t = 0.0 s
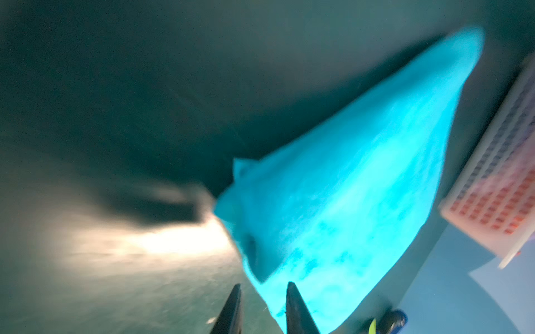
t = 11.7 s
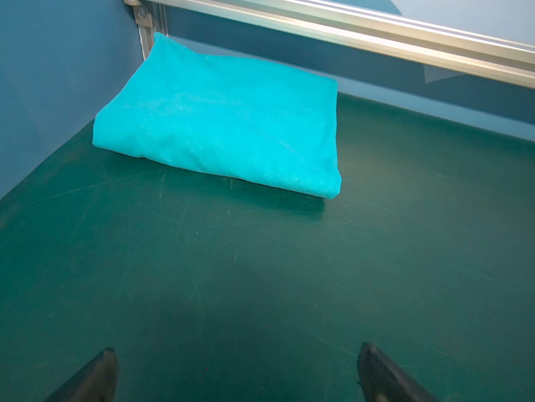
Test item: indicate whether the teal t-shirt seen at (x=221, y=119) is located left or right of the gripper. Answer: left
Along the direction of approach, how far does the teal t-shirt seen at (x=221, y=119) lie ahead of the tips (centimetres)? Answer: 17.0 centimeters
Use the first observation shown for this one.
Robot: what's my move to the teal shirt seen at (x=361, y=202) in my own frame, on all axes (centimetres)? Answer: 7.6 centimeters to the right, 0.3 centimeters up, 5.8 centimeters forward
